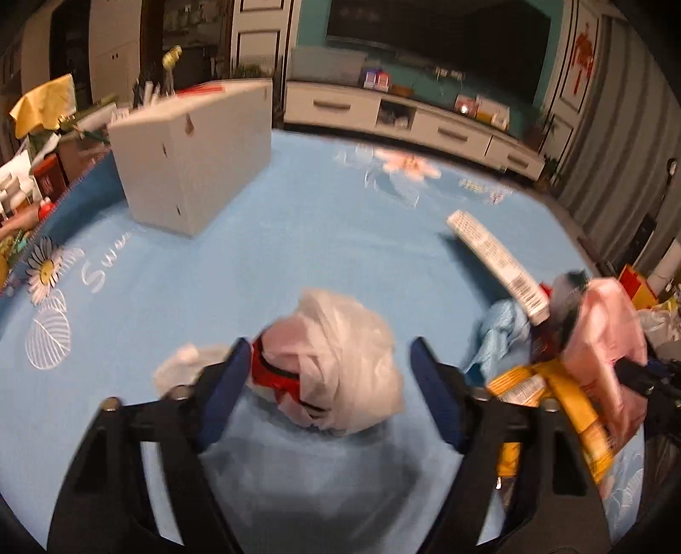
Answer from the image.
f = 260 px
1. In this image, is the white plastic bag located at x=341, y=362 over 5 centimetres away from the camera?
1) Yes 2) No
1
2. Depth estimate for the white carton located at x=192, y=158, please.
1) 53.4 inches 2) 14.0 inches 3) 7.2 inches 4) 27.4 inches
3
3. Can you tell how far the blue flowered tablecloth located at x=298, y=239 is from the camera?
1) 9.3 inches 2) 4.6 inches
1
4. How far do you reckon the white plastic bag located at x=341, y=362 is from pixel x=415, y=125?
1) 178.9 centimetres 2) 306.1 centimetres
1
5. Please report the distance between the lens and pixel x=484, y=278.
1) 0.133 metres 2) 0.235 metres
2
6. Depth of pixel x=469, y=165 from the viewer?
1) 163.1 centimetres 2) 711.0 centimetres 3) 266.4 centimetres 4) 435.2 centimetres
1
